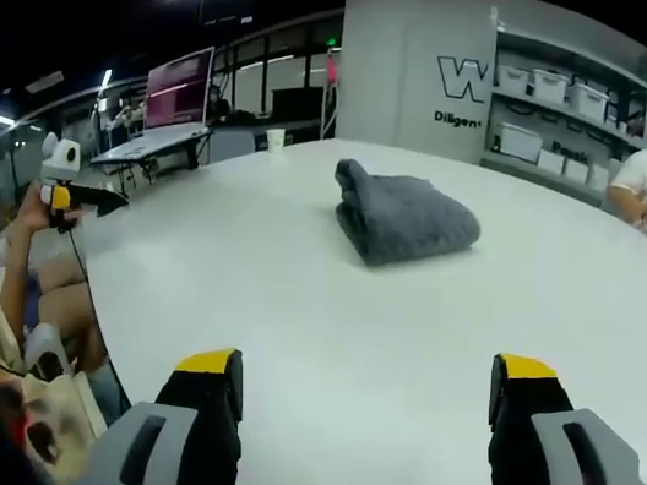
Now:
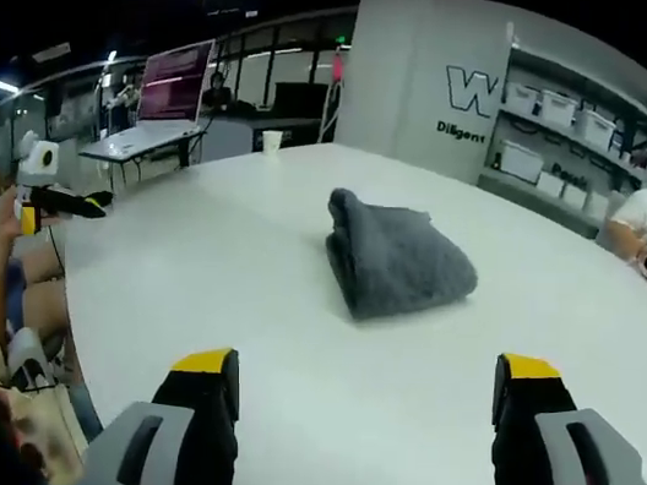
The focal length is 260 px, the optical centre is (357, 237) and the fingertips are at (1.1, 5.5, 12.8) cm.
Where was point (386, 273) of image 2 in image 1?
[394, 223]
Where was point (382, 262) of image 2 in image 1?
[390, 215]
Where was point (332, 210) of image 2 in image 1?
[339, 179]
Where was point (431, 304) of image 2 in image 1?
[439, 250]
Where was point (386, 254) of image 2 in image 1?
[393, 209]
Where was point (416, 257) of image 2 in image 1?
[421, 212]
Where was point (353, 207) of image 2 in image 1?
[359, 174]
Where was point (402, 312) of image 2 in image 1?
[412, 259]
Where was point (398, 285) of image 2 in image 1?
[407, 232]
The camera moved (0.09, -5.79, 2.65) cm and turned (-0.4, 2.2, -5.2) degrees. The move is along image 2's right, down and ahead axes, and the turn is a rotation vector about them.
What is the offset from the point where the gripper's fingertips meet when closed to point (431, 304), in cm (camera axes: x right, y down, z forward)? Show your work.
In image 1: (439, 250)
Lens distortion: small
With the camera's turn undone = (439, 250) rotated by (0.4, -2.2, 5.2) degrees = (427, 255)
Disparity in y = 255 - 304 = -49 px
Pixels from centre = 255 - 237 = 18 px
Depth = (focal length * move down - pixels from centre * move ahead) / disparity = (260 * (-5.79) - 18 * 2.65) / (-49) = (-1505.4 - 47.7) / (-49) = -1553.1 / (-49) = 31.7 cm
Right of the camera ≈ 9.6 cm
Down from the camera ≈ 8.6 cm
Offset = (right, down, depth) - fingertips = (9.6, 8.6, 31.7) - (1.1, 5.5, 12.8) = (8.5, 3.1, 18.9) cm
If I closed now, would that point be between the fingertips? no
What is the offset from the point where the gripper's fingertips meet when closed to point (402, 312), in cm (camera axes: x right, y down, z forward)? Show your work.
In image 1: (412, 259)
Lens distortion: small
With the camera's turn undone = (412, 259) rotated by (0.4, -2.2, 5.2) degrees = (400, 261)
Disparity in y = 261 - 312 = -51 px
Pixels from centre = 261 - 237 = 24 px
Depth = (focal length * move down - pixels from centre * move ahead) / disparity = (260 * (-5.79) - 24 * 2.65) / (-51) = (-1505.4 - 63.6) / (-51) = -1569 / (-51) = 30.8 cm
Right of the camera ≈ 5.5 cm
Down from the camera ≈ 9.3 cm
Offset = (right, down, depth) - fingertips = (5.5, 9.3, 30.8) - (1.1, 5.5, 12.8) = (4.4, 3.8, 18.0) cm
If I closed now, would that point be between the fingertips? no
